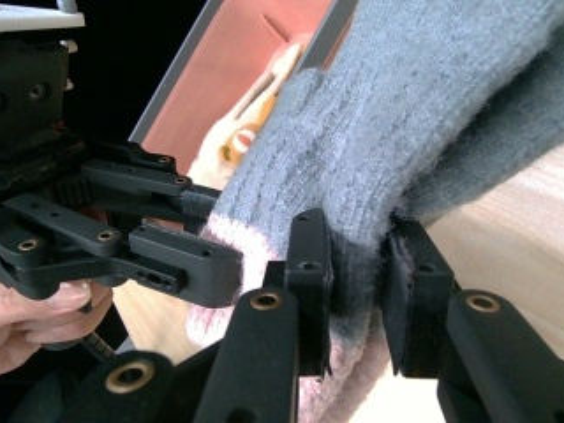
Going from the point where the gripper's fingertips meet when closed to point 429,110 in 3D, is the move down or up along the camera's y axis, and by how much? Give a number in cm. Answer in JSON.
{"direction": "up", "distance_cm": 3.0}

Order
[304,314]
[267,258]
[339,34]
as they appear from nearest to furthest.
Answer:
[304,314] < [267,258] < [339,34]

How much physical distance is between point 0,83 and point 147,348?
1.021 feet

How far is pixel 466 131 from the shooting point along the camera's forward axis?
9.2cm

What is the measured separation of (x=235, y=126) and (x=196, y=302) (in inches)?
9.12

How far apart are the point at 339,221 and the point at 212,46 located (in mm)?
349

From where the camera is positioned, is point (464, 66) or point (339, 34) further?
point (339, 34)

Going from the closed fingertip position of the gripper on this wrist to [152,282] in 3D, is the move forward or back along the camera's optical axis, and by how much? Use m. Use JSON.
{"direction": "forward", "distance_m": 0.033}

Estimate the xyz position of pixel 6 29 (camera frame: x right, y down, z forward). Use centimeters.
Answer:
(-10.4, -6.9, 15.4)

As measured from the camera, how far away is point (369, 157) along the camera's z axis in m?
0.093

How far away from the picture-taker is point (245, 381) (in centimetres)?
5.2

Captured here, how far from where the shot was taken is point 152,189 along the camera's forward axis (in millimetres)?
177

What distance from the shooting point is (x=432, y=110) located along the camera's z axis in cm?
8.5

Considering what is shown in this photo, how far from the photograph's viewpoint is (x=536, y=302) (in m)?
0.183

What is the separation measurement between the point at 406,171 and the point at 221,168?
0.857 feet

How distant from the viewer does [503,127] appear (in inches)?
3.44

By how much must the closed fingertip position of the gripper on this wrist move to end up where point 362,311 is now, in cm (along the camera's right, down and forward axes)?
(0.2, 1.8, -1.8)

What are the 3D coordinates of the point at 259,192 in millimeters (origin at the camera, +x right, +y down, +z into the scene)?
(-7, -6, 128)

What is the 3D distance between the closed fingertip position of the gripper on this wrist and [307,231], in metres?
0.023

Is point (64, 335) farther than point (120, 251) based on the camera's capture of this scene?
Yes

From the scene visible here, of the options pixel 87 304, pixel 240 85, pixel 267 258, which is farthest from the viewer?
pixel 240 85

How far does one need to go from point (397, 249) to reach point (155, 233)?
0.093m

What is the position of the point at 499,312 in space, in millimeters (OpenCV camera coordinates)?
(37, 17, 63)

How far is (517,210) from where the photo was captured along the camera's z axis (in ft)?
0.672

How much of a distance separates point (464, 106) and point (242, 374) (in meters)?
0.071

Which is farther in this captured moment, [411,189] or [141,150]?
[141,150]

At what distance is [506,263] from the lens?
19.9 centimetres
